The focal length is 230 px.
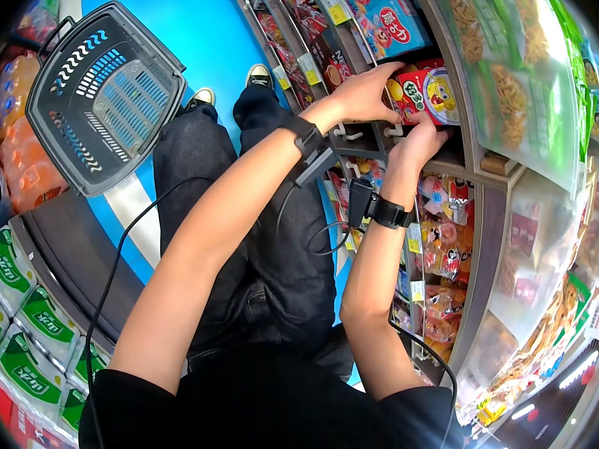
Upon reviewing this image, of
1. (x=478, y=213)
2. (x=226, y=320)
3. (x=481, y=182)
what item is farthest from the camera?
(x=226, y=320)

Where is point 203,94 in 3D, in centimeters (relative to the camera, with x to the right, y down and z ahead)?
(-33.3, -45.6, 65.9)

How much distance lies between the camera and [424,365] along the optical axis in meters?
0.765

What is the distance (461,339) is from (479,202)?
0.385m

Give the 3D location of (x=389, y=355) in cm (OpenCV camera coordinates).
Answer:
(11.7, 17.0, 24.8)

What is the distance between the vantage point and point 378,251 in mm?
317

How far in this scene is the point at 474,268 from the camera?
0.303m

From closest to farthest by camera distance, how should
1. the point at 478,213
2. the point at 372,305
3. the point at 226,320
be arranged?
1. the point at 478,213
2. the point at 372,305
3. the point at 226,320

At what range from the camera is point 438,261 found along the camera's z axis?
471 millimetres

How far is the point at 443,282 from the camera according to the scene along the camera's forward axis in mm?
582

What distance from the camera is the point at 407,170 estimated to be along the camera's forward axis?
283 mm

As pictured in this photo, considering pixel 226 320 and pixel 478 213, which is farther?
pixel 226 320

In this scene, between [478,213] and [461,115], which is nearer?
[461,115]

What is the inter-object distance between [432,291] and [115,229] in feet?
3.906

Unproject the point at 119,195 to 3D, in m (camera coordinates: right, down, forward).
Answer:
(-0.731, -0.127, 0.723)

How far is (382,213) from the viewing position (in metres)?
0.311

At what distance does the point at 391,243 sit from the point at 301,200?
0.523ft

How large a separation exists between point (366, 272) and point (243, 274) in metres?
0.217

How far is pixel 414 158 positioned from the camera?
0.902 feet

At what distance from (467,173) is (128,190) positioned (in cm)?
103.5

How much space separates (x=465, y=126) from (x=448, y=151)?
0.108m

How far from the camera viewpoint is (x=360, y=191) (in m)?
0.321

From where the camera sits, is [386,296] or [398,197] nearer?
[398,197]
